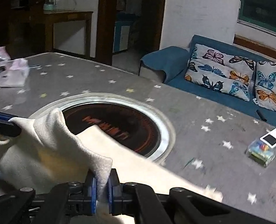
<question>The garment seen at x=54, y=150 or the phone seen at x=274, y=137: which one is nearer the camera?</question>
<answer>garment</answer>
<question>How far away from the viewer does the spot at x=22, y=203 sit? In millimetres, please. Digits only.</question>
<answer>68</answer>
<question>How far does the camera sit from the round black hotplate seen at x=118, y=127? In millimetres, please. Digits only.</question>
<answer>474</answer>
<question>Looking at this photo, what's the depth of the spot at x=65, y=47? In millimetres, please. Digits only.</question>
<answer>2892</answer>
<question>How far off is the spot at x=106, y=24 from whoever took this picture? In millimetres, please. Digits only.</question>
<answer>2659</answer>
